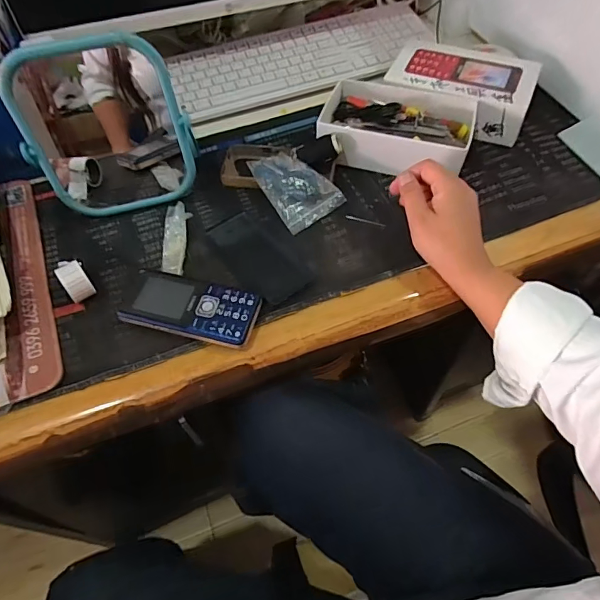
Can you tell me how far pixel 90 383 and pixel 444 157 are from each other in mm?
418

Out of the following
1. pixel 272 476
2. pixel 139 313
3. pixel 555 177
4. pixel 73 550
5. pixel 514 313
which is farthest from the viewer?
pixel 73 550

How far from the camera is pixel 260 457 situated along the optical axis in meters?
0.456

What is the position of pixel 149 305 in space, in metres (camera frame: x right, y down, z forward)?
(-0.141, 0.006, 0.419)

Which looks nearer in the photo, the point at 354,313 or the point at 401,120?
the point at 354,313

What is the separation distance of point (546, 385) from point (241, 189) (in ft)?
1.214

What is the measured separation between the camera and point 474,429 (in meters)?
1.063

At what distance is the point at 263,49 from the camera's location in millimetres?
649

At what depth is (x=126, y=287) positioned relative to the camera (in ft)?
1.497

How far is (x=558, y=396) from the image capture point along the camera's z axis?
0.351 meters

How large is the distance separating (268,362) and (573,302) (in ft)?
0.876

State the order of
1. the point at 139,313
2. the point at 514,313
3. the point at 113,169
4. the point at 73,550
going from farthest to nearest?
the point at 73,550, the point at 113,169, the point at 139,313, the point at 514,313

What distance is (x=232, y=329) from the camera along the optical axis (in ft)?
1.318

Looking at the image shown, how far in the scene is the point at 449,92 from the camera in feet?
1.741

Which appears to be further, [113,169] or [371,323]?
[113,169]

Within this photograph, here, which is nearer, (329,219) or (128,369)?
(128,369)

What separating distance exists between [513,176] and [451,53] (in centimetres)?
18.7

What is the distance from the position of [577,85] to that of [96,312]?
2.018ft

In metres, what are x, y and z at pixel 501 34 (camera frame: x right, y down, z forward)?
(0.287, -0.378, 0.635)

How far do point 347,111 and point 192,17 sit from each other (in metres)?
0.234

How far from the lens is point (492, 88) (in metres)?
0.524

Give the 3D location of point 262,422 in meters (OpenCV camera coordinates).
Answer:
(-0.037, 0.122, 0.447)

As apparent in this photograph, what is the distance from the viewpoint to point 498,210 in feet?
1.626
